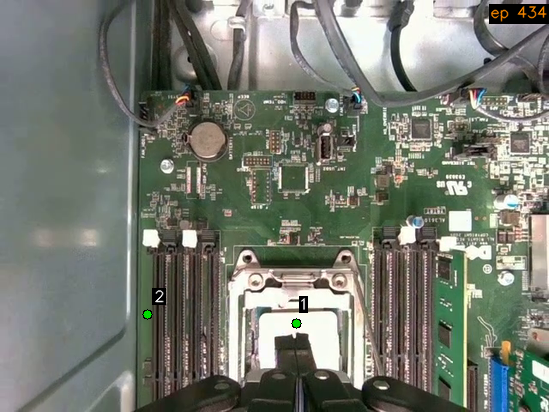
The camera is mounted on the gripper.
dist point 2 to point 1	8.4 cm
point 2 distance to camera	19.2 cm
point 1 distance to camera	18.5 cm
